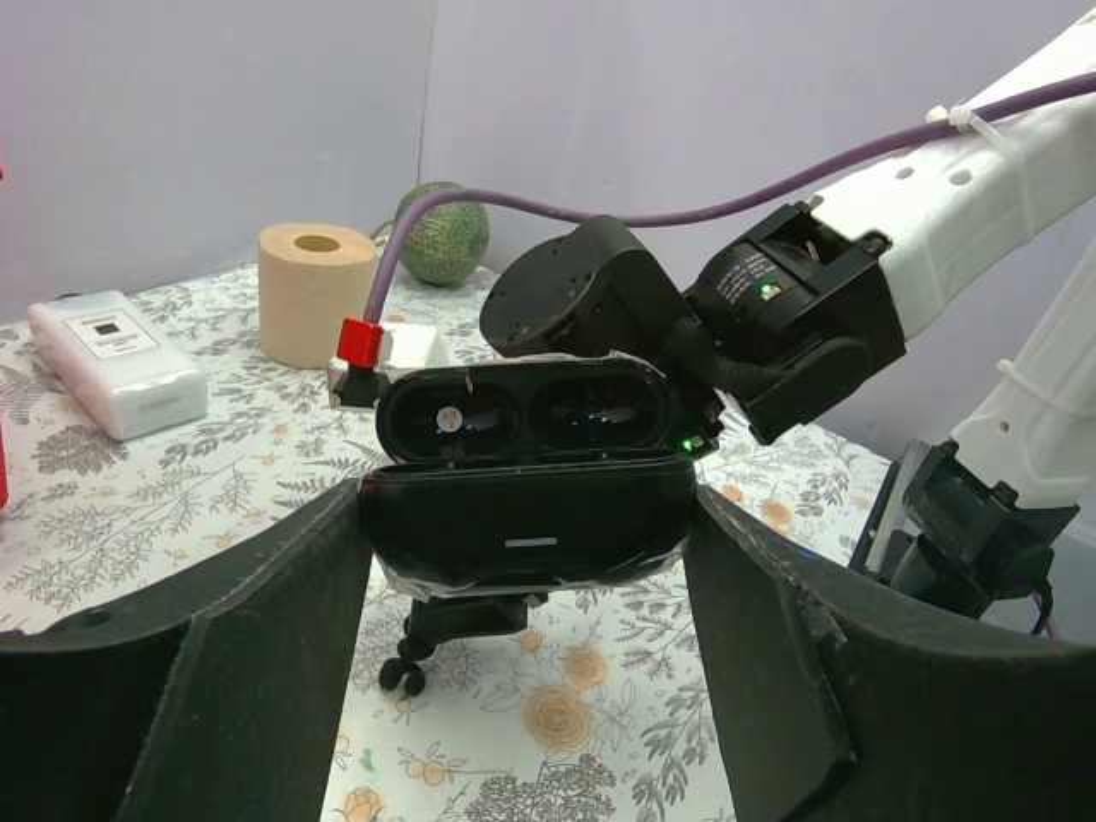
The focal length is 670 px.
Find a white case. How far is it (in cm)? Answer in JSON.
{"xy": [139, 386], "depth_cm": 49.4}
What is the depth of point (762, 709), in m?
0.096
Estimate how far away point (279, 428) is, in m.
0.553
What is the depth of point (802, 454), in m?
0.681
